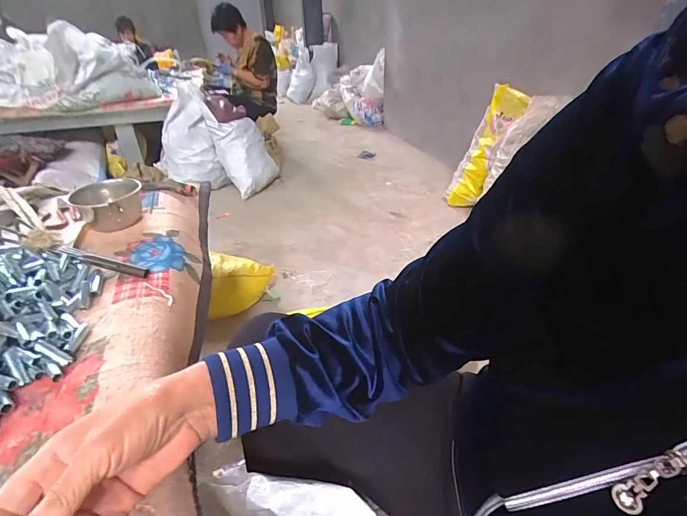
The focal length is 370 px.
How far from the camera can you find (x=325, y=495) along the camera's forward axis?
40.4cm

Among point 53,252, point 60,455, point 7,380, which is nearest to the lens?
point 60,455

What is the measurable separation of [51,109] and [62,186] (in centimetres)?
39.9

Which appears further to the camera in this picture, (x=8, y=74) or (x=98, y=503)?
(x=8, y=74)

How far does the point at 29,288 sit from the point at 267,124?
2277mm

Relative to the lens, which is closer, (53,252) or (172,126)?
(53,252)

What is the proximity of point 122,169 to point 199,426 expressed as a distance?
2.290 meters

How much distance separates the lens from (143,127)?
2.228 meters

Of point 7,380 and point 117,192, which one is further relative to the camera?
point 117,192

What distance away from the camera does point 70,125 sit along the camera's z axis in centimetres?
209.6

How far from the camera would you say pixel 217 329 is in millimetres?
1197

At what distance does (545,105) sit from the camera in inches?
56.66

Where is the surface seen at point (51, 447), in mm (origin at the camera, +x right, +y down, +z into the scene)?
(-190, 123, 242)

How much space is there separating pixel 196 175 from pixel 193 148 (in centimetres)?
22.8

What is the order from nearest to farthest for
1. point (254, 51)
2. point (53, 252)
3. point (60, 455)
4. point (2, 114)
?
point (60, 455) < point (53, 252) < point (2, 114) < point (254, 51)

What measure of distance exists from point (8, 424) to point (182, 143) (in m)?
1.911

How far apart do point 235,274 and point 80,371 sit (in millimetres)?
865

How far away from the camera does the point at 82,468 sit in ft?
0.737

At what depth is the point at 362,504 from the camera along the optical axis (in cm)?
38.5

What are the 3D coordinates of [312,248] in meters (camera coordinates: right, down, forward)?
(-0.138, -0.043, 1.632)

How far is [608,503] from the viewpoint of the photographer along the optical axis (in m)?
0.190

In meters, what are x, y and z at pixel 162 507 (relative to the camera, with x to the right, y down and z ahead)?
(-0.147, 0.203, 0.303)

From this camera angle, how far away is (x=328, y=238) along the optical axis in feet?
5.829
